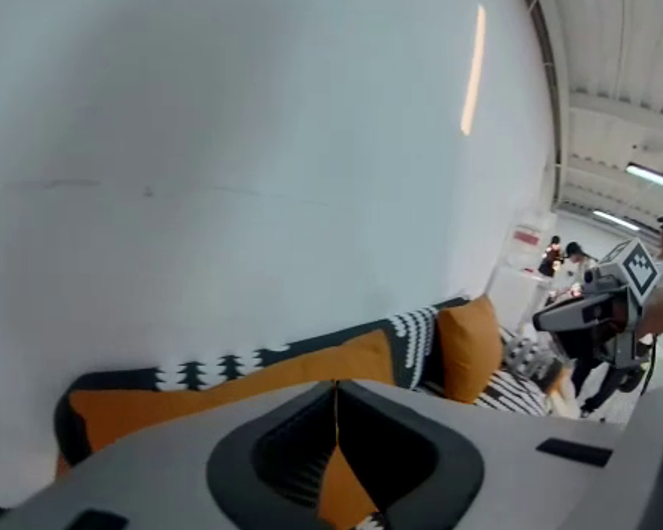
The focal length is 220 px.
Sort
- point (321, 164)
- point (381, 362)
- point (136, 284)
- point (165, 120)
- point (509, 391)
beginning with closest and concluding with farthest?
point (165, 120) → point (136, 284) → point (321, 164) → point (381, 362) → point (509, 391)

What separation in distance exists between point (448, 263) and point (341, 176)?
2.097 ft

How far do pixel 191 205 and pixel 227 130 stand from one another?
0.356 feet

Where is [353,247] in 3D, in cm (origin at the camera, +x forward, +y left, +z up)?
(47.6, -4.6, 3.8)

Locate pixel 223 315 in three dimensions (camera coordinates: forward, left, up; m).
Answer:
(0.345, 0.178, -0.083)

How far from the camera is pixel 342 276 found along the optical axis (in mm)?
487

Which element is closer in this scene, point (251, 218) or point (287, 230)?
point (251, 218)

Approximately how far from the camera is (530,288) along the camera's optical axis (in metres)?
1.20

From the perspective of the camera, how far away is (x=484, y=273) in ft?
4.24

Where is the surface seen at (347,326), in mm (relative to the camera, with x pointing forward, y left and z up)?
(557, -40, -155)

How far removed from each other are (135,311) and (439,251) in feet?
2.69

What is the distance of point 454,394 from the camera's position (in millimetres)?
663

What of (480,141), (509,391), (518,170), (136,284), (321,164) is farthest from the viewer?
(518,170)

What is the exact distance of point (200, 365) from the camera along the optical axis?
325mm

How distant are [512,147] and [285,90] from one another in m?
1.26

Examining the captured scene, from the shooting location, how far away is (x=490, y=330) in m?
0.81

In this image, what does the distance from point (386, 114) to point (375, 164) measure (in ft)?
0.35

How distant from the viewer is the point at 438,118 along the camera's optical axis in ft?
1.63

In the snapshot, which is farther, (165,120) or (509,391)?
(509,391)

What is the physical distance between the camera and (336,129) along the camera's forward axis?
350 mm

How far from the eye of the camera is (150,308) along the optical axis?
0.873 feet

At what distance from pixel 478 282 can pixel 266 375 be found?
4.549ft

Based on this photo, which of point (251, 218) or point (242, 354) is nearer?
point (251, 218)
